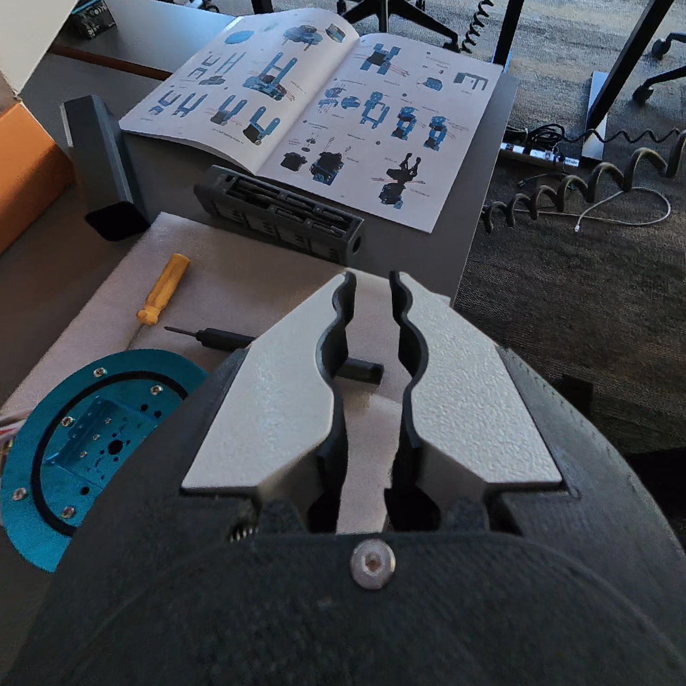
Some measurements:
Operator: Tell me how far it is between the black screwdriver at (224, 337) and the point at (211, 183). [metres]
Robot: About 0.157 m.
Operator: How much distance separates the camera from the black screwdriver at (224, 337) in metres?
Robot: About 0.320 m.
Operator: Which has more distance from the camera: the point at (593, 391) or the point at (150, 382)?
Robot: The point at (593, 391).
Operator: What's the distance from my viewpoint to the point at (30, 300) in metres?
Robot: About 0.373 m.
Operator: How far does the point at (425, 206) lie from the point of view of this shot in metres?
Robot: About 0.376 m.
Operator: How far from the camera would you say the point at (402, 242) is in metres?
Robot: About 0.363 m.
Operator: If I'm looking through this camera, how far away is the point at (211, 183) in metres?
Robot: About 0.358 m.
